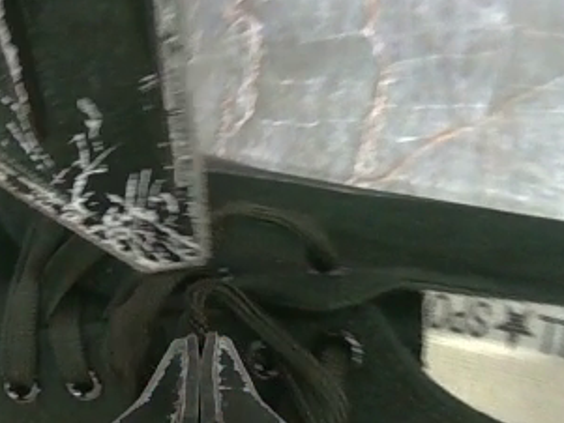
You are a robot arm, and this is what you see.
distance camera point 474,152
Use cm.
22.0 centimetres
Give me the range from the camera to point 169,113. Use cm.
10.6 centimetres
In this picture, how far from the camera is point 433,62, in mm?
228 millimetres
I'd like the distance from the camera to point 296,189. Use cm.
18.7 centimetres
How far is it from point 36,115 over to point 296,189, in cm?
9.3 centimetres
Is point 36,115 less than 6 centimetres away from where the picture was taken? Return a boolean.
false
